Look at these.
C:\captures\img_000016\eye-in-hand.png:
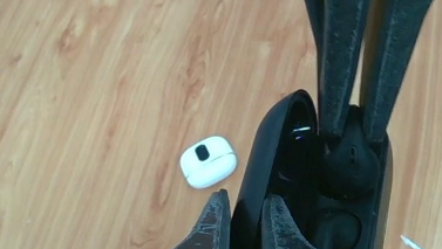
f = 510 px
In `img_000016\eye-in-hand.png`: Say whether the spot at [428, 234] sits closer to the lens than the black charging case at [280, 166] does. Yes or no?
No.
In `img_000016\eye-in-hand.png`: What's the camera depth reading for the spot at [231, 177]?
Looks like 50.3 cm.
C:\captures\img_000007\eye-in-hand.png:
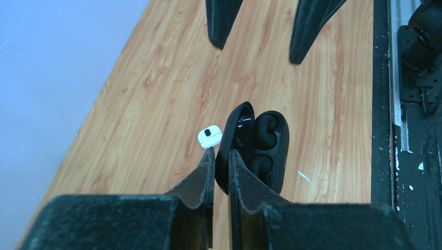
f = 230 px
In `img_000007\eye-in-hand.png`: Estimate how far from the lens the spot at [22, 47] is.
Looks like 47.3 cm.
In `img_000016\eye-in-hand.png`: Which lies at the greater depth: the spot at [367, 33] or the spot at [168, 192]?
The spot at [168, 192] sits farther back.
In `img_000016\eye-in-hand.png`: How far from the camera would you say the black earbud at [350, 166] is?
Its depth is about 14.3 cm.
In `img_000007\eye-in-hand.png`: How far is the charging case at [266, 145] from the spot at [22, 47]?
Approximately 59.0 cm.
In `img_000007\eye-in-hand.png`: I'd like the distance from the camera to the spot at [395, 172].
Its depth is about 39.4 cm.
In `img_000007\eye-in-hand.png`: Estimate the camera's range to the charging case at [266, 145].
It's about 14.6 cm away.
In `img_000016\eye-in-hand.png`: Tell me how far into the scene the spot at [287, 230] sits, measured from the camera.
11.1 cm, roughly.
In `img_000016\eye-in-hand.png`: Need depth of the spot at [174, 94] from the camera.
It's roughly 57.0 cm from the lens.
